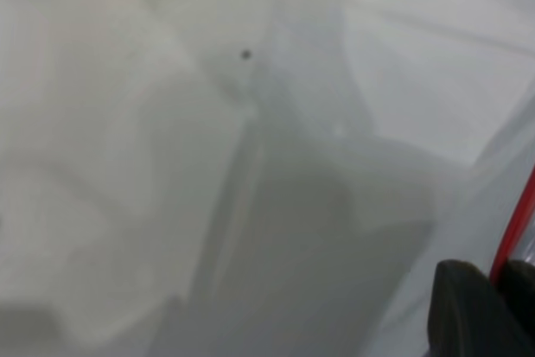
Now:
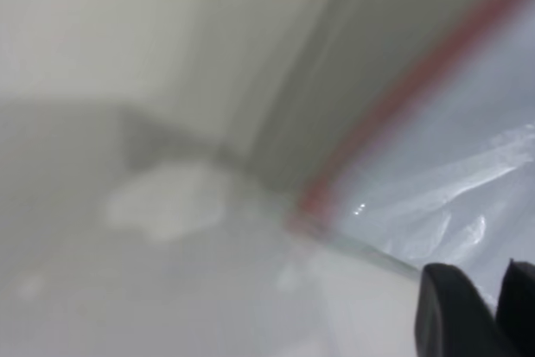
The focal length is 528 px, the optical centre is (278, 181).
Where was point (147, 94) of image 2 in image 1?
out of view
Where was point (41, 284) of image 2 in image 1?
out of view
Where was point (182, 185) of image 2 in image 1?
out of view
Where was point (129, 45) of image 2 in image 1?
out of view
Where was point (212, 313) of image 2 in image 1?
out of view
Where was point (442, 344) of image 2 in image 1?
on the gripper
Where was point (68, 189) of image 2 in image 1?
out of view
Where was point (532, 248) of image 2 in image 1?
out of view
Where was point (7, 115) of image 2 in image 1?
out of view
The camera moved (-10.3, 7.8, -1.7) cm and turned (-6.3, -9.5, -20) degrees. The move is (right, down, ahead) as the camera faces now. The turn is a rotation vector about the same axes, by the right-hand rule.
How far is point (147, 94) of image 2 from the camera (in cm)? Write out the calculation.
In image 1: out of view, so can't triangulate
Depth ≈ 18.6 cm
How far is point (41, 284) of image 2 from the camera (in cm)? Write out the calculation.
In image 1: out of view, so can't triangulate
Depth ≈ 17.8 cm
